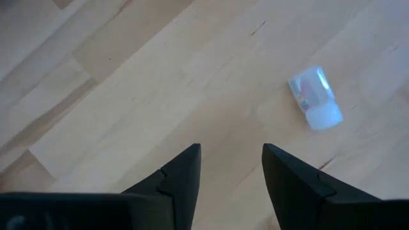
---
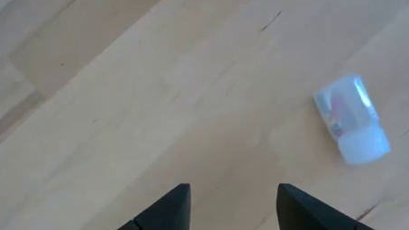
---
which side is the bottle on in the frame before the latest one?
Right
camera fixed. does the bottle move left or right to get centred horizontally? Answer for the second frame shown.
Left
